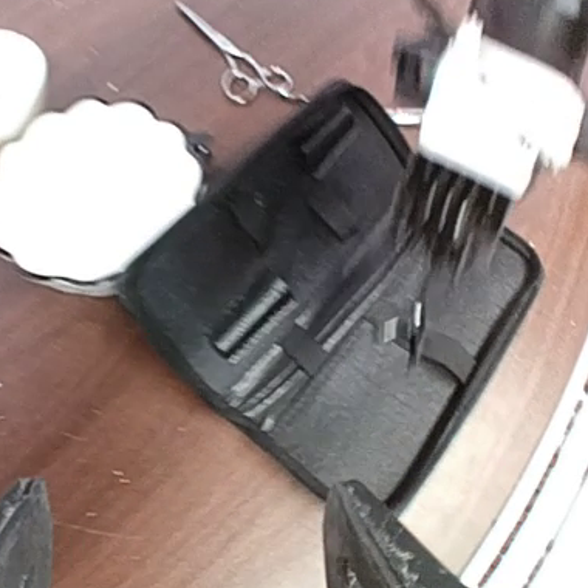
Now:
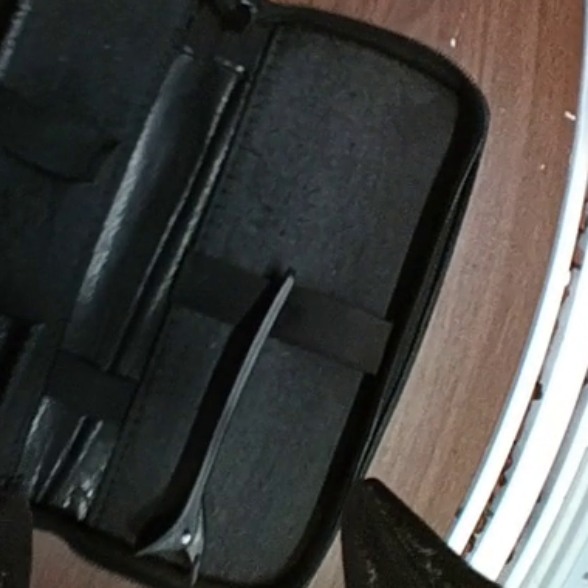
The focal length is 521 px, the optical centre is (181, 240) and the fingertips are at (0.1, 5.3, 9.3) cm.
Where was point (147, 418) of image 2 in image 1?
[328, 378]
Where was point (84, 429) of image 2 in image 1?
[289, 372]
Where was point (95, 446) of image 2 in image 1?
[289, 384]
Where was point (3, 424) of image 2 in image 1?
[250, 348]
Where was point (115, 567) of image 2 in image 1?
[272, 454]
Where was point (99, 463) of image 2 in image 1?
[288, 396]
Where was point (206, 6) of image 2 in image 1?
[411, 189]
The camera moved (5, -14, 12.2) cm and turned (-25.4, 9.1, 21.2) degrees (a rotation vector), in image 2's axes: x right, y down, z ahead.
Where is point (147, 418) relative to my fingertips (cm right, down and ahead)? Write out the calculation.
Same point in image 1: (328, 378)
Lens distortion: small
Without the rotation = (328, 378) rotated by (25.4, -9.1, -21.2) degrees = (239, 101)
Disparity in y = 101 − 418 = -317 px
Pixels from centre = 101 − 240 = -139 px
Depth = (focal length × move down − pixels from centre × move ahead) ÷ disparity = (521 × (-14) − (-139) × 12.2) ÷ (-317) = (-7294 − (-1695.8)) ÷ (-317) = -5598.2 ÷ (-317) = 17.7 cm
Right of the camera ≈ -1.2 cm
Down from the camera ≈ 6.3 cm
From the fingertips = (right, down, depth) − fingertips = (-1.2, 6.3, 17.7) − (0.1, 5.3, 9.3) = (-1.3, 1.0, 8.4) cm
Between the fingers? no
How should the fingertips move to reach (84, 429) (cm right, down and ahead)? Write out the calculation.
Same point in image 1: (289, 372)
Lens distortion: large, but it has little effect on this depth
Without the rotation = (289, 372) rotated by (25.4, -9.1, -21.2) degrees = (202, 109)
Disparity in y = 109 − 429 = -320 px
Pixels from centre = 109 − 240 = -131 px
Depth = (focal length × move down − pixels from centre × move ahead) ÷ disparity = (521 × (-14) − (-131) × 12.2) ÷ (-320) = (-7294 − (-1598.2)) ÷ (-320) = -5695.8 ÷ (-320) = 17.8 cm
Right of the camera ≈ -3.5 cm
Down from the camera ≈ 6.8 cm
From the fingertips = (right, down, depth) − fingertips = (-3.5, 6.8, 17.8) − (0.1, 5.3, 9.3) = (-3.6, 1.5, 8.5) cm
Between the fingers? no
